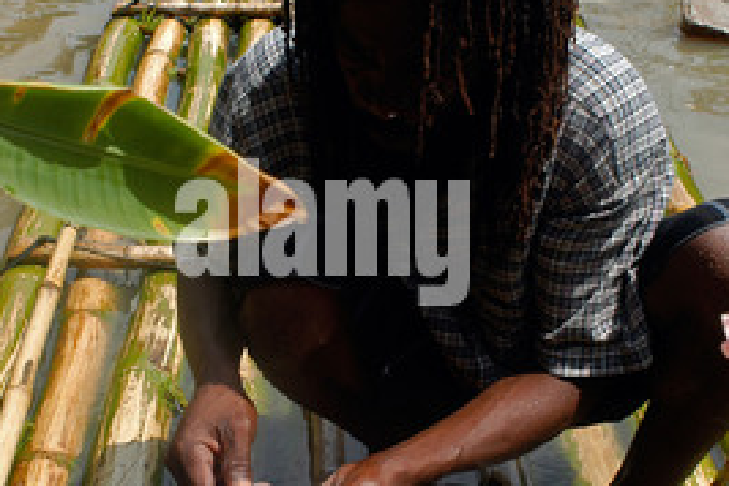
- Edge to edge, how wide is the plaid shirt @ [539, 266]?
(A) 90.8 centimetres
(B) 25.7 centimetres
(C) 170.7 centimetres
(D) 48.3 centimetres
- (D)
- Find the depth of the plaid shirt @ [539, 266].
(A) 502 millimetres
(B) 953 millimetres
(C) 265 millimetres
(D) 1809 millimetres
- (D)
